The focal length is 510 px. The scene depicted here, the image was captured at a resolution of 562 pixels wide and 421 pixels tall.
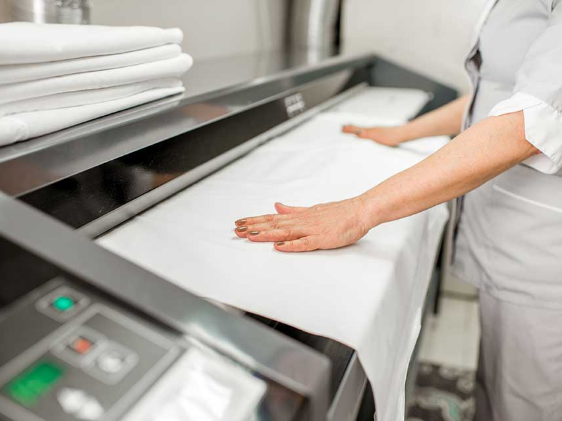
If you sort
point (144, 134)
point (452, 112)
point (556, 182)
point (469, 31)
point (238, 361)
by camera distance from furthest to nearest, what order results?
point (469, 31), point (452, 112), point (556, 182), point (144, 134), point (238, 361)

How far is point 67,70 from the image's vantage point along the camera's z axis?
75cm

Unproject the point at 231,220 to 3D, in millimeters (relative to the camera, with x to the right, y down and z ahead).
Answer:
(-85, 18, 883)

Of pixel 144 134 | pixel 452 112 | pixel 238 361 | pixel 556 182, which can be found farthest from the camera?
pixel 452 112

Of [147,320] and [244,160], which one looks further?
[244,160]

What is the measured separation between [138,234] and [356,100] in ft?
4.58

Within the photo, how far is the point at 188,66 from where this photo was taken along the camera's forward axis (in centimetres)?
105

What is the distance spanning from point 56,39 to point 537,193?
962 millimetres

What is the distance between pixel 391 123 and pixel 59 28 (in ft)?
3.47

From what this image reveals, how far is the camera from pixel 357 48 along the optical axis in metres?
2.64

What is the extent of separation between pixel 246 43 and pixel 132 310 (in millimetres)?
1926

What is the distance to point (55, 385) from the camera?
408mm

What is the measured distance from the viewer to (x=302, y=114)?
1537 millimetres

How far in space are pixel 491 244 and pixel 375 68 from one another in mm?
1429

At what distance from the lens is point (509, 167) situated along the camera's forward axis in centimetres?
87

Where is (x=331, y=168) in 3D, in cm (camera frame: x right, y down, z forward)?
(12, -10, 117)

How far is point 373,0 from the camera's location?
256cm

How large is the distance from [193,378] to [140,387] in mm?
45

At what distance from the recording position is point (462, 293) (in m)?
2.75

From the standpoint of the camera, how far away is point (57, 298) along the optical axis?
46 cm

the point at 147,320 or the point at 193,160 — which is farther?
the point at 193,160

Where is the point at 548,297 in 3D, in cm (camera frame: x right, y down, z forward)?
(59, 19, 112)

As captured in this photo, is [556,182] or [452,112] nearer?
[556,182]
